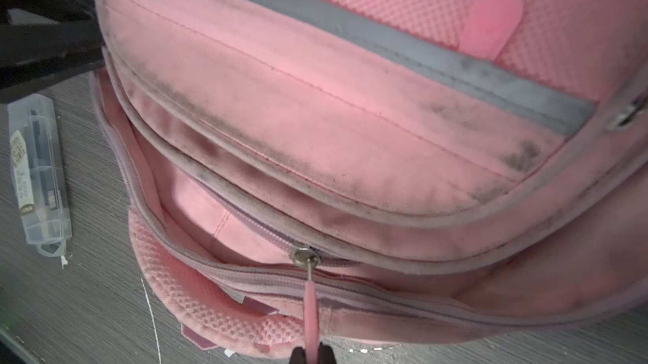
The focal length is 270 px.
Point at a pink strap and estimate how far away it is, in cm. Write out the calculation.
Location: (494, 17)
Opposite edges: (468, 13), (514, 31)
Apparent size = √((514 − 468)² + (31 − 13)²) = 49 px
Actual size ≈ 1.3 cm
Distance = focal length × actual size ÷ apparent size = 270 × 1.3 ÷ 49 = 7.2 cm
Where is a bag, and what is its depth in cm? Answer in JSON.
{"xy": [446, 131], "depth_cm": 8.3}
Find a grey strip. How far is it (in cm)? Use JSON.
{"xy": [555, 109], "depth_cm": 7.2}
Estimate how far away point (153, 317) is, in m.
0.22
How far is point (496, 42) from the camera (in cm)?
7.2
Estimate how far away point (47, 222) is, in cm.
23.8
